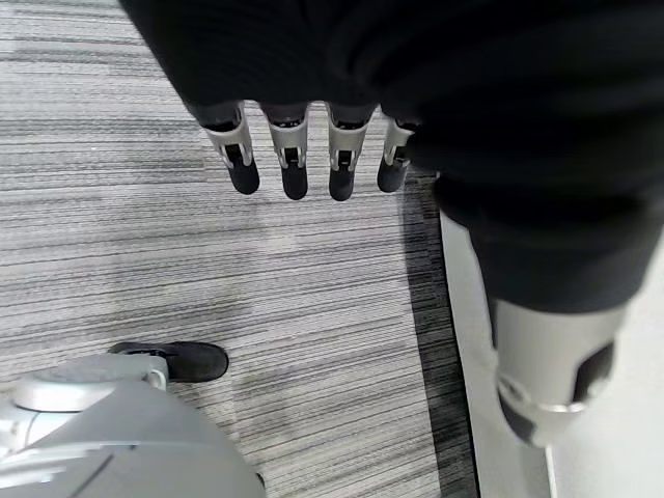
> From the camera's point of view, which is nearer: the point at 387,333 or the point at 63,255?
point at 63,255
> From the camera's point of view, which is nearer: the point at 566,382 or the point at 34,44?
point at 566,382
> From the camera's point of view, which is nearer: the point at 149,208 or the point at 378,333?
point at 149,208
> Give me the range from the camera to the point at 287,472. Report lengths in inches. Round it. Just the number.
24
> Distance of the point at 34,44 relative to the point at 287,472? Report lengths in inches. Round it. Just the number.
33
